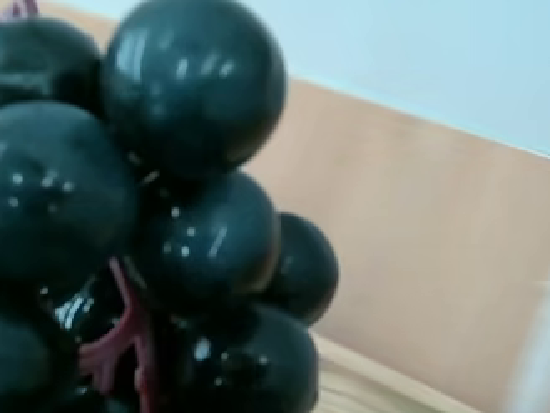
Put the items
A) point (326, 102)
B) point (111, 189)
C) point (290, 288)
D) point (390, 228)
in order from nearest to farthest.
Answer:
point (111, 189) → point (290, 288) → point (390, 228) → point (326, 102)

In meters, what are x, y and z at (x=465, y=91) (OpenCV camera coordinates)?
(0.099, -0.060, 0.352)

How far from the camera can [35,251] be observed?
0.075 meters

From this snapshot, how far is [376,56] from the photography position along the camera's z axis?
0.360m

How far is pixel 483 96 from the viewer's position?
0.348m

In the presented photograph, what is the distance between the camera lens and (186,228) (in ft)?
0.280

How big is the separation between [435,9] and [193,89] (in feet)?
0.851

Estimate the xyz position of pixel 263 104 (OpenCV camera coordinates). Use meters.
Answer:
(-0.002, -0.013, 0.082)

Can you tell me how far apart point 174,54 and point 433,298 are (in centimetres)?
28.5

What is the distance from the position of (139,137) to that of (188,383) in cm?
3.6

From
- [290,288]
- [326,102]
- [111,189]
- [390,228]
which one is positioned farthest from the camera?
[326,102]

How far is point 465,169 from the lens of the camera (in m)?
0.369

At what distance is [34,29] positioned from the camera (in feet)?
0.302

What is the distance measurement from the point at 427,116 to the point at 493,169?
0.162 feet

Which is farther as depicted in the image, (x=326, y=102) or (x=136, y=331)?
(x=326, y=102)

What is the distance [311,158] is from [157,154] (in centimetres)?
30.6

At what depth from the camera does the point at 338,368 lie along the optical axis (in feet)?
1.044

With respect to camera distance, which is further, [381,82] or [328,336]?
[381,82]

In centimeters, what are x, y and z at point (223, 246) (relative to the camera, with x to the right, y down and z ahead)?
(-0.7, 0.5, 8.6)

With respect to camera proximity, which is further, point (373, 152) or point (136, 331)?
point (373, 152)

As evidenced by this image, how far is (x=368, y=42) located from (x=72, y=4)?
0.229 metres

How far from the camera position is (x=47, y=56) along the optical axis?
9.0 cm

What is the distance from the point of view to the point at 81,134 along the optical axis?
0.257 feet
